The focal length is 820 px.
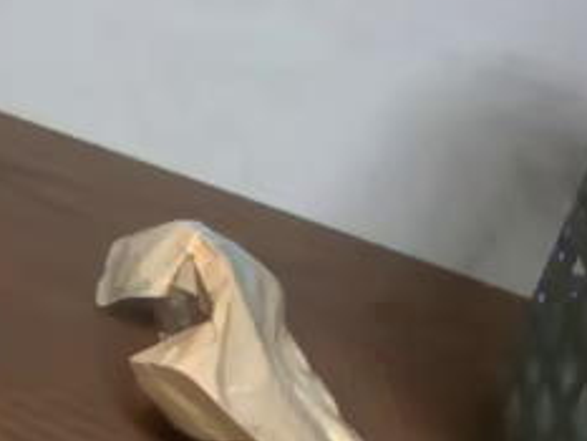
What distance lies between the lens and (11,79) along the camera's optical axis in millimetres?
622

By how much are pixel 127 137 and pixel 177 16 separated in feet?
0.331

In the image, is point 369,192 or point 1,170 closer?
point 1,170

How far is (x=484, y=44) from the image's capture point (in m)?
0.584

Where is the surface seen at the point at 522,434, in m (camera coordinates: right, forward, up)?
(0.099, 0.393, -0.097)

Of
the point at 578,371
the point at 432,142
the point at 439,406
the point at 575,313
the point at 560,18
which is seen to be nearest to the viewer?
the point at 578,371

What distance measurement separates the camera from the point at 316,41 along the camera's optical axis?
23.33 inches

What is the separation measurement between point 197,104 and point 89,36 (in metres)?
0.096

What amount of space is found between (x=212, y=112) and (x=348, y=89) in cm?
9.8

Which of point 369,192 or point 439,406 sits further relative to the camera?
point 369,192

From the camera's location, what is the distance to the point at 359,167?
0.625m

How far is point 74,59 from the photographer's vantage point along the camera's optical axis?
61.2 cm

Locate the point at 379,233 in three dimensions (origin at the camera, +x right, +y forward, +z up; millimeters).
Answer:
(60, 643, -10)

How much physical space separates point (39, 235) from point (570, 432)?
1.011 feet

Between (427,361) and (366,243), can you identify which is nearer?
(427,361)

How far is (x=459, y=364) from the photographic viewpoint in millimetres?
529

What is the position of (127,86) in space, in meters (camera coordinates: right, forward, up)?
(-0.126, 0.617, 0.101)

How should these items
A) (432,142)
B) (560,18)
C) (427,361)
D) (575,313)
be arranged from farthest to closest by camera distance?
1. (432,142)
2. (560,18)
3. (427,361)
4. (575,313)

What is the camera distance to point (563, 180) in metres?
0.616

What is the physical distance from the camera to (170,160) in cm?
63.7

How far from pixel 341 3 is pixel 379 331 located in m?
0.221

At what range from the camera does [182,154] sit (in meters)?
0.634

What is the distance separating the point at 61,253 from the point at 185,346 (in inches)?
6.80
